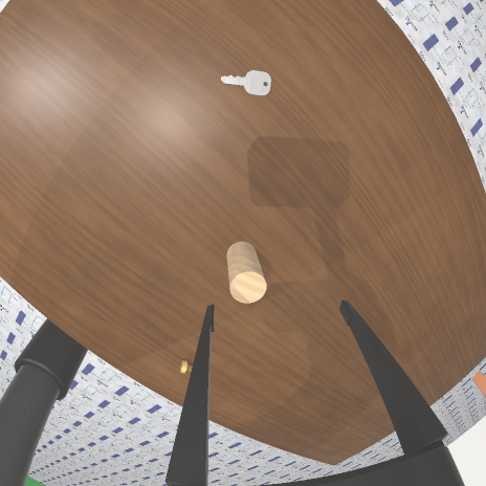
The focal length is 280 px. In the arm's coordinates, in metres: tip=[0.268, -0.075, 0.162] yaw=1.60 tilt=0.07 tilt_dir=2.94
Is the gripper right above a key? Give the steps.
Key: pixel (251, 82)
Spot straight below the gripper: (255, 240)
Error right in the picture: about -0.006 m
Error up in the picture: about 0.138 m
Picture right, in the arm's axes = (cos(yaw), sin(yaw)) = (cos(1.60), sin(1.60)) = (-0.029, 1.000)
Picture up, in the arm's axes = (-sin(yaw), cos(yaw)) = (-1.000, -0.029)
Move = error right * picture right + error up * picture up = -0.006 * (-0.029, 1.000) + 0.138 * (-1.000, -0.029) = (-0.138, -0.010) m
Target = tip + move = (0.268, -0.075) + (-0.138, -0.010) = (0.130, -0.085) m
Length of the move = sqrt((-0.138)^2 + (-0.010)^2) = 0.138 m
Lined up (within 0.02 m)? 0.138 >= 0.02, so no
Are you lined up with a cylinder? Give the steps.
Cylinder: pixel (245, 273)
Spot straight below the gripper: (255, 240)
Error right in the picture: about -0.015 m
Error up in the picture: about -0.003 m
Picture right, in the arm's axes = (cos(yaw), sin(yaw)) = (cos(1.60), sin(1.60)) = (-0.029, 1.000)
Picture up, in the arm's axes = (-sin(yaw), cos(yaw)) = (-1.000, -0.029)
Move = error right * picture right + error up * picture up = -0.015 * (-0.029, 1.000) + (-0.003) * (-1.000, -0.029) = (0.003, -0.015) m
Target = tip + move = (0.268, -0.075) + (0.003, -0.015) = (0.271, -0.090) m
Length of the move = sqrt(0.003^2 + (-0.015)^2) = 0.015 m
Lined up (within 0.02 m)? 0.015 < 0.02, so yes
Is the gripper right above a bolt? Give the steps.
Bolt: pixel (184, 367)
Spot straight below the gripper: (255, 240)
Error right in the picture: about -0.074 m
Error up in the picture: about -0.149 m
Picture right, in the arm's axes = (cos(yaw), sin(yaw)) = (cos(1.60), sin(1.60)) = (-0.029, 1.000)
Picture up, in the arm's axes = (-sin(yaw), cos(yaw)) = (-1.000, -0.029)
Move = error right * picture right + error up * picture up = -0.074 * (-0.029, 1.000) + (-0.149) * (-1.000, -0.029) = (0.151, -0.070) m
Target = tip + move = (0.268, -0.075) + (0.151, -0.070) = (0.419, -0.145) m
Length of the move = sqrt(0.151^2 + (-0.070)^2) = 0.166 m
Lined up (within 0.02 m)? 0.166 >= 0.02, so no
